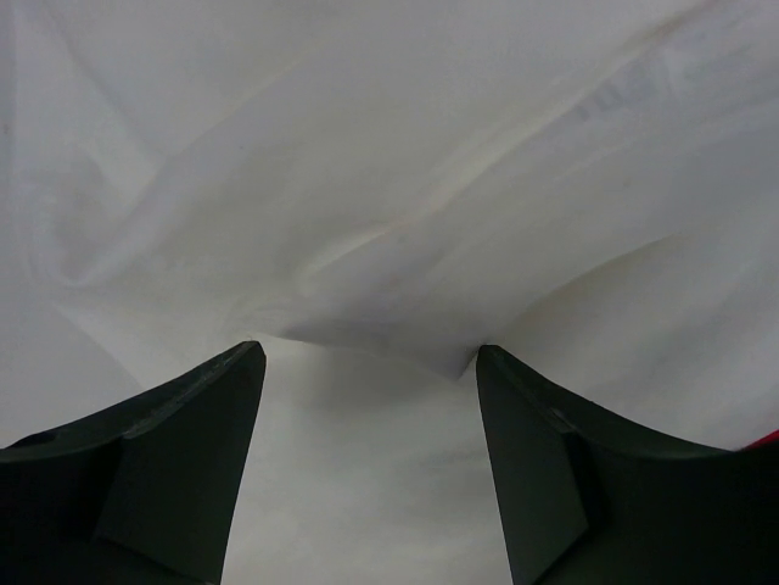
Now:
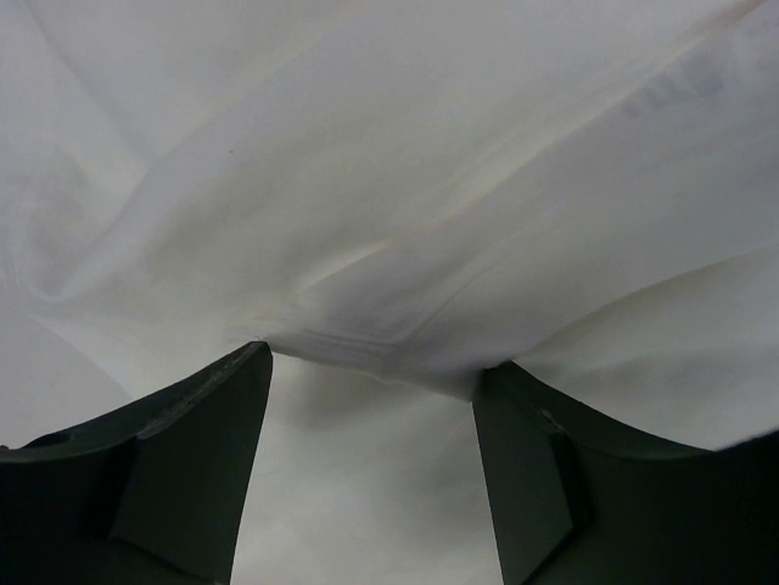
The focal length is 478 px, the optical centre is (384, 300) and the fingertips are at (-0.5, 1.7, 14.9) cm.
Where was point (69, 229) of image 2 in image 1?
[88, 221]
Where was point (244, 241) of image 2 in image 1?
[249, 230]
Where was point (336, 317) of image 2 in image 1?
[335, 302]
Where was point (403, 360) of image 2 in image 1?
[400, 338]
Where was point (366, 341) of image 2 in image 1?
[365, 323]
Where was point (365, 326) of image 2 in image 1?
[363, 309]
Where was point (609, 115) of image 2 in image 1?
[564, 118]
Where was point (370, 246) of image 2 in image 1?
[367, 233]
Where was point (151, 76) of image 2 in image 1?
[166, 82]
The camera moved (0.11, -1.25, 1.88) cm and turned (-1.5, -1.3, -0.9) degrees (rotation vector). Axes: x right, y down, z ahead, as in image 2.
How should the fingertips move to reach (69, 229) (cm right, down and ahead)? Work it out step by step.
In image 1: (88, 221)
Lens distortion: small
With the camera's turn undone = (88, 221) rotated by (1.5, 1.3, 0.9) degrees = (103, 205)
Disparity in x = 103 - 69 = 34 px
Pixels from centre = 103 - 384 = -281 px
Depth = (focal length * move right - pixels from centre * move ahead) / disparity = (478 * 0.11 - (-281) * 1.88) / 34 = (52.58 - (-528.28)) / 34 = 580.86 / 34 = 17.1 cm
Right of the camera = (x - centre x) * depth / focal length = (69 - 384) * 17.1 / 478 = -11.3 cm
Down from the camera = (y - centre y) * depth / focal length = (229 - 300) * 17.1 / 478 = -2.5 cm
From the fingertips = (right, down, depth) - fingertips = (-11.3, -2.5, 17.1) - (-0.5, 1.7, 14.9) = (-10.8, -4.2, 2.2) cm
If I closed now, would that point be between the fingertips? no
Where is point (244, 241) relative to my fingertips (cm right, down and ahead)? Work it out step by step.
In image 1: (249, 230)
Lens distortion: small
With the camera's turn undone = (249, 230) rotated by (1.5, 1.3, 0.9) degrees = (261, 216)
Disparity in y = 216 - 241 = -25 px
Pixels from centre = 216 - 300 = -84 px
Depth = (focal length * move down - pixels from centre * move ahead) / disparity = (478 * (-1.25) - (-84) * 1.88) / (-25) = (-597.5 - (-157.92)) / (-25) = -439.58 / (-25) = 17.6 cm
Right of the camera = (x - centre x) * depth / focal length = (244 - 384) * 17.6 / 478 = -5.2 cm
Down from the camera = (y - centre y) * depth / focal length = (241 - 300) * 17.6 / 478 = -2.2 cm
From the fingertips = (right, down, depth) - fingertips = (-5.2, -2.2, 17.6) - (-0.5, 1.7, 14.9) = (-4.7, -3.9, 2.7) cm
If I closed now, would that point be between the fingertips? no
